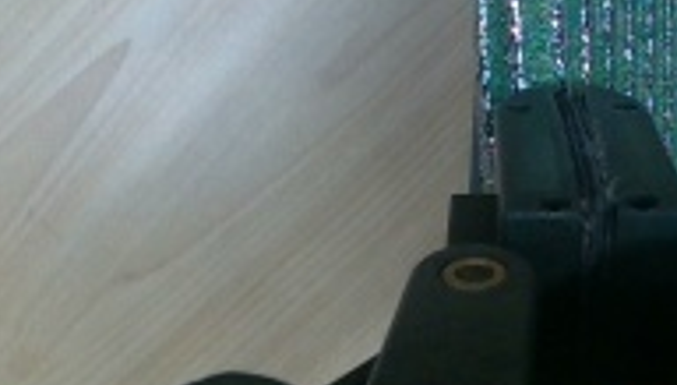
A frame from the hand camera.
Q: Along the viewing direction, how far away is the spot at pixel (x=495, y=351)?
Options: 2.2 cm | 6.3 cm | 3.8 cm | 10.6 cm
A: 6.3 cm
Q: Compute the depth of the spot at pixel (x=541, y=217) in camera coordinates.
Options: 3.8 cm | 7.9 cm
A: 7.9 cm
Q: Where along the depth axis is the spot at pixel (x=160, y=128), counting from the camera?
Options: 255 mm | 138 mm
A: 255 mm
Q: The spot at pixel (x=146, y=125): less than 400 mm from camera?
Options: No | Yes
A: Yes
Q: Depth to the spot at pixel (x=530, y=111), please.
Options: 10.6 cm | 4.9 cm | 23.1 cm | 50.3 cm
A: 10.6 cm
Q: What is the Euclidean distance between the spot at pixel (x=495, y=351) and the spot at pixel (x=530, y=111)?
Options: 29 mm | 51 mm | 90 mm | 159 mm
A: 51 mm
